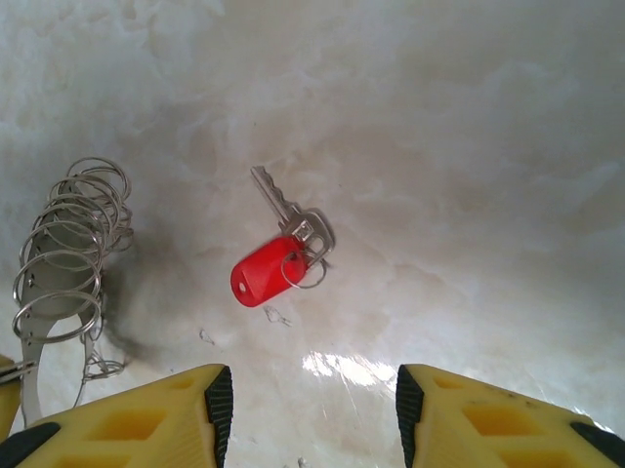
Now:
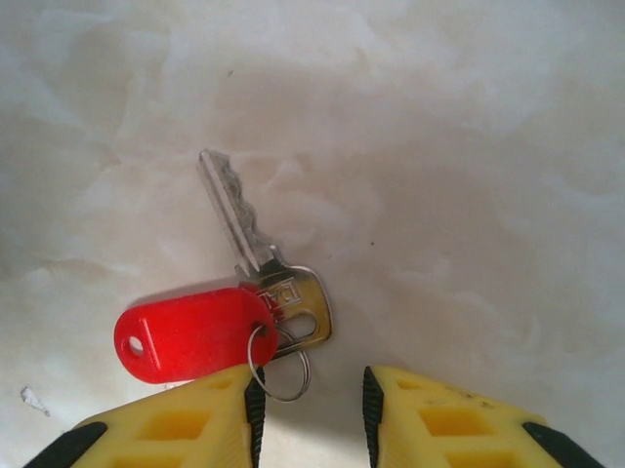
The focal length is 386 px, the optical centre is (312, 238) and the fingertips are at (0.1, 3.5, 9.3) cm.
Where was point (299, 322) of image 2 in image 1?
[315, 243]
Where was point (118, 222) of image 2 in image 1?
[224, 221]
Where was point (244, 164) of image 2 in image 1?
[271, 167]
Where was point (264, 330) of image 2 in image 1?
[298, 256]
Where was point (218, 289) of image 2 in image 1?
[273, 239]
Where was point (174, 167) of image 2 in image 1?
[242, 181]
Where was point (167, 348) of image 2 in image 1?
[256, 283]
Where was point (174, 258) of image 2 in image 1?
[251, 231]
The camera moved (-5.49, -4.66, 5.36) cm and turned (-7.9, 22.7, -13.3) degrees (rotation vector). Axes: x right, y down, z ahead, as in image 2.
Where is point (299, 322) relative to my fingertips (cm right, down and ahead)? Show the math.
In image 1: (315, 243)
Lens distortion: small
With the camera's turn undone = (315, 243) rotated by (7.9, -22.7, 13.3) degrees = (160, 169)
Disparity in y = 169 − 322 = -153 px
Pixels from centre = 169 − 238 = -69 px
Depth = (focal length × move down − pixels from centre × move ahead) / disparity = (386 × (-4.66) − (-69) × 5.36) / (-153) = (-1798.76 − (-369.84)) / (-153) = -1428.92 / (-153) = 9.3 cm
Right of the camera = (x − centre x) × depth / focal length = (299 − 312) × 9.3 / 386 = -0.3 cm
Down from the camera = (y − centre y) × depth / focal length = (322 − 238) × 9.3 / 386 = 2.0 cm
From the fingertips = (right, down, depth) − fingertips = (-0.3, 2.0, 9.3) − (0.1, 3.5, 9.3) = (-0.4, -1.5, 0.0) cm
Between the fingers? maybe
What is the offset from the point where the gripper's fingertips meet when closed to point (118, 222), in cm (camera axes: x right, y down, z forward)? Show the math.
In image 1: (224, 221)
Lens distortion: small
With the camera's turn undone = (224, 221) rotated by (7.9, -22.7, 13.3) degrees = (49, 113)
Disparity in y = 113 − 222 = -109 px
Pixels from centre = 113 − 238 = -125 px
Depth = (focal length × move down − pixels from centre × move ahead) / disparity = (386 × (-4.66) − (-125) × 5.36) / (-109) = (-1798.76 − (-670)) / (-109) = -1128.76 / (-109) = 10.4 cm
Right of the camera = (x − centre x) × depth / focal length = (118 − 312) × 10.4 / 386 = -5.2 cm
Down from the camera = (y − centre y) × depth / focal length = (222 − 238) × 10.4 / 386 = -0.4 cm
From the fingertips = (right, down, depth) − fingertips = (-5.2, -0.4, 10.4) − (0.1, 3.5, 9.3) = (-5.3, -3.9, 1.1) cm
Between the fingers? no
